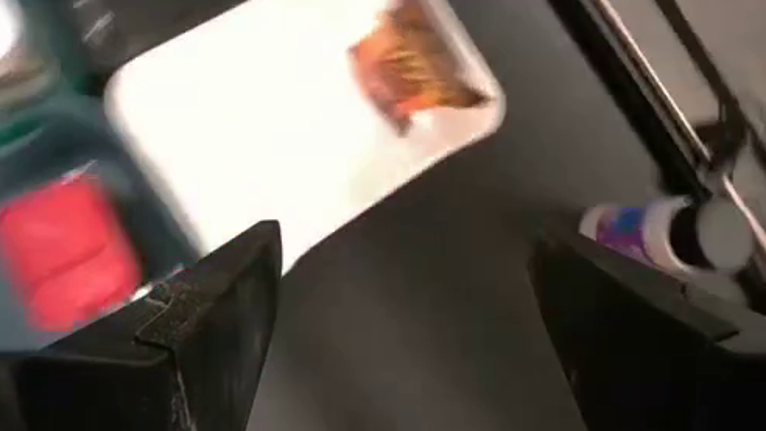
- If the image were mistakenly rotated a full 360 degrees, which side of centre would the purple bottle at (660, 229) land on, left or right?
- right
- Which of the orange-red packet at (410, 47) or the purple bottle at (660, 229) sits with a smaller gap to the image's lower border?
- the purple bottle
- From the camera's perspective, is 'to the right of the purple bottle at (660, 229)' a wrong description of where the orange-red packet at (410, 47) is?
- yes
